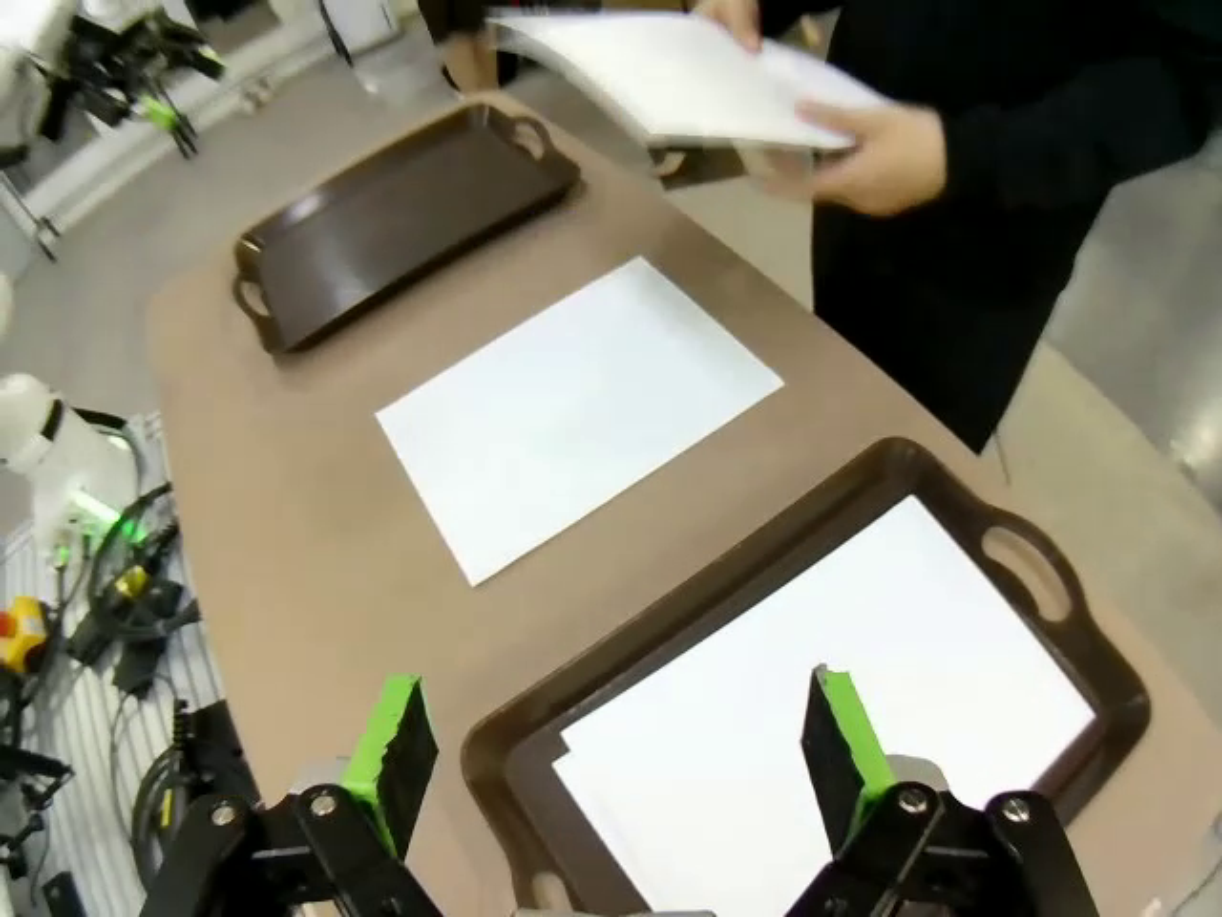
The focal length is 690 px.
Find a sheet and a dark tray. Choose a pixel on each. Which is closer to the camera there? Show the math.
Sheet: pixel (583, 400), depth ≈ 57.2 cm
Dark tray: pixel (468, 176), depth ≈ 77.4 cm
Comparison: 57.2 < 77.4
Closer: sheet
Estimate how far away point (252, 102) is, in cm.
323.6
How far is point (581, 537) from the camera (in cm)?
50.8
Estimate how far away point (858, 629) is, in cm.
43.2
